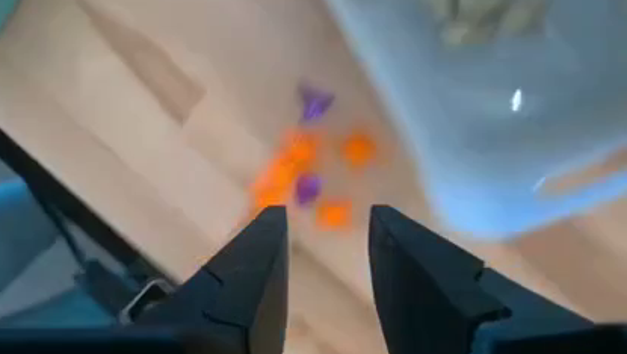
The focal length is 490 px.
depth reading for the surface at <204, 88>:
29.8 cm
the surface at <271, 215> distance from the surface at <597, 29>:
22.1 cm
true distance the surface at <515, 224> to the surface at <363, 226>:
11.8 cm
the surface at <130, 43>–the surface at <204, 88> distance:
5.6 cm
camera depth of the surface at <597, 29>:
24.2 cm
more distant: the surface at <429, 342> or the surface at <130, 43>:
the surface at <130, 43>
